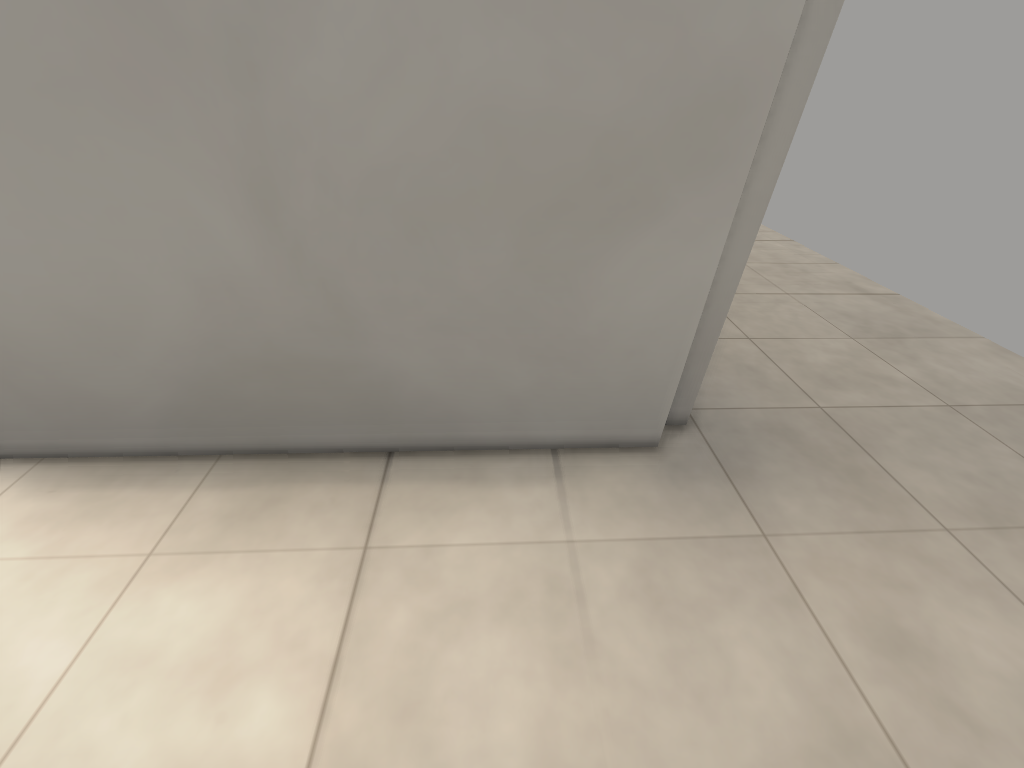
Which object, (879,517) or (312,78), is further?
(879,517)

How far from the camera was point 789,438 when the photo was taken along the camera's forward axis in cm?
80.4

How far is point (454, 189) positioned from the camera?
0.492 m

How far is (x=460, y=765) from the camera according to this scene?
0.406 meters

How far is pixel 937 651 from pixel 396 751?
25.51 inches

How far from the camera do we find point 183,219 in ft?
1.628

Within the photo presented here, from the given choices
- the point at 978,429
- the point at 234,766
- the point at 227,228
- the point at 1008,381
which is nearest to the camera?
the point at 234,766

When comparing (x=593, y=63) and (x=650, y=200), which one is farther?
(x=650, y=200)

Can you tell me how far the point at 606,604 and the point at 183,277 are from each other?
2.313ft

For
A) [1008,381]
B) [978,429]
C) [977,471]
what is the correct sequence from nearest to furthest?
[977,471], [978,429], [1008,381]

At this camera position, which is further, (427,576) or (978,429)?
(978,429)

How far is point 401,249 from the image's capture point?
531mm

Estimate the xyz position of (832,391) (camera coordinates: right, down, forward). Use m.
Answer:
(0.736, 0.017, 0.936)

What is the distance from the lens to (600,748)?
0.419 m

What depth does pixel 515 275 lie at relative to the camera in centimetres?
56.0

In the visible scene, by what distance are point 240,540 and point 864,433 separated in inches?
44.82

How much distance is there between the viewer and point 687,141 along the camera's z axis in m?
0.474

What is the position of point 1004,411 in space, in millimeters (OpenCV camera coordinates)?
(1078, 60, 892)

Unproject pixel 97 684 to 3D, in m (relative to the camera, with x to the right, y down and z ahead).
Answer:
(-0.460, 0.333, 0.452)

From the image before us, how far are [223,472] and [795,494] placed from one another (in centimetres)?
97.6

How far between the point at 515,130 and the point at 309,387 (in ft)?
1.573

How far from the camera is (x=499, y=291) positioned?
1.877ft

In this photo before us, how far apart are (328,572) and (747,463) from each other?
71.8 cm
